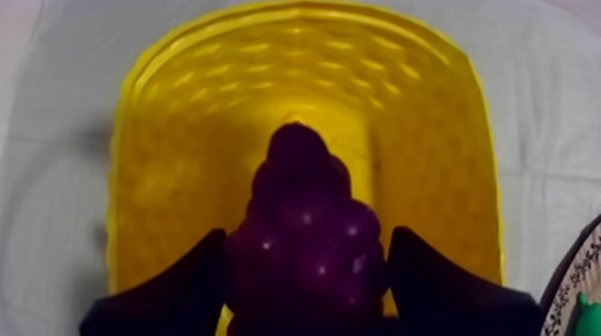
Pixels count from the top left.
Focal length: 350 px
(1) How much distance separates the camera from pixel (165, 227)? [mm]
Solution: The depth is 195 mm.
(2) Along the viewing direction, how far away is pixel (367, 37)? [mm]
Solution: The camera is 194 mm from pixel (367, 37).
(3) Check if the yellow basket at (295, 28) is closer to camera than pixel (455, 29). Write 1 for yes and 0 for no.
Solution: 1
